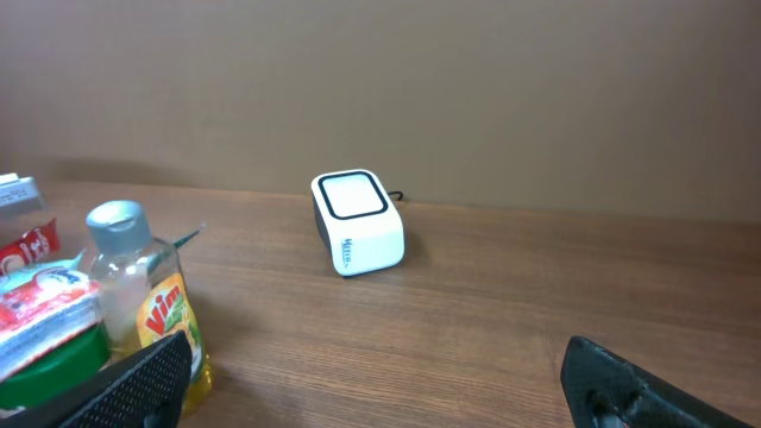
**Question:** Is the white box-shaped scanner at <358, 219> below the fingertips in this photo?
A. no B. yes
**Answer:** A.

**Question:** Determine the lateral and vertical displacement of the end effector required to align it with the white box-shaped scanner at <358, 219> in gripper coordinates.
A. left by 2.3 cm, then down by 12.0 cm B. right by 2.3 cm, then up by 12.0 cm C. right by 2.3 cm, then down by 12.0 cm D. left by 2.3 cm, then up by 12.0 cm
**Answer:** A.

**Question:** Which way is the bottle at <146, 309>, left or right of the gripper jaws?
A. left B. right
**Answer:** A.

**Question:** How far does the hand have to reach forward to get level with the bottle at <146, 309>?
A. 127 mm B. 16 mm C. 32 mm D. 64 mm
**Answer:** A.

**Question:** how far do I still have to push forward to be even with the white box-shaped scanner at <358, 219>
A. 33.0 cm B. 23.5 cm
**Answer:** A.

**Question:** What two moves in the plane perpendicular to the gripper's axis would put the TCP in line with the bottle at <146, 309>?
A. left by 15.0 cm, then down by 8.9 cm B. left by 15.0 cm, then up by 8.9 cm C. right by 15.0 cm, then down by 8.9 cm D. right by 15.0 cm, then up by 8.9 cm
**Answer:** A.

